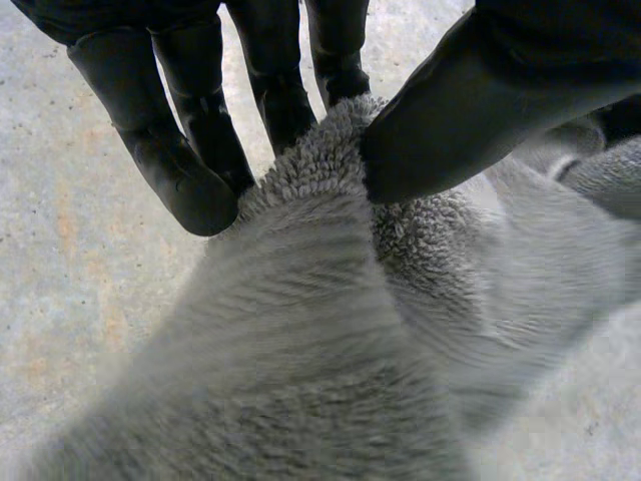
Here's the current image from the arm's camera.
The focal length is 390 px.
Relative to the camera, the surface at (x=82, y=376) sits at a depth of 19.6 inches.
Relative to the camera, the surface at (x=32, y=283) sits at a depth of 19.9 inches.
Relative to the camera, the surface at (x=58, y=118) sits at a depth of 21.9 inches.
